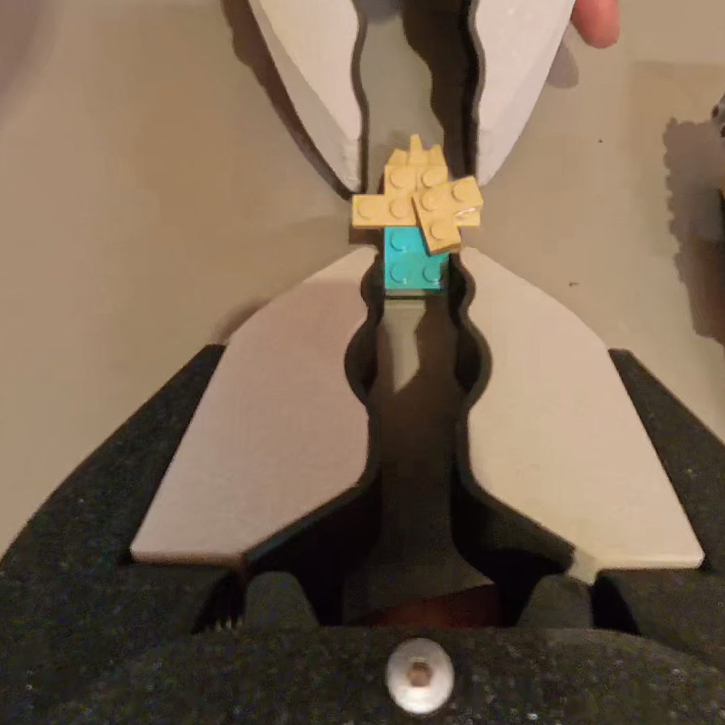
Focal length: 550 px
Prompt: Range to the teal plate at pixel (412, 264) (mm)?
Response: Around 134 mm.

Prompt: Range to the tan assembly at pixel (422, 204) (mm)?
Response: Around 131 mm.

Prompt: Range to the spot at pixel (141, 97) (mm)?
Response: Around 171 mm.

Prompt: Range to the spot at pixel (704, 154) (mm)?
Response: Around 155 mm.

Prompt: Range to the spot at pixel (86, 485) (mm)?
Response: Around 77 mm.

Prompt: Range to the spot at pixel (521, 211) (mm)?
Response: Around 157 mm.

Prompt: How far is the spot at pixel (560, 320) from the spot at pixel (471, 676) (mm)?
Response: About 64 mm.

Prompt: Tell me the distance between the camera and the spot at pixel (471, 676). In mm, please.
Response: Approximately 53 mm.

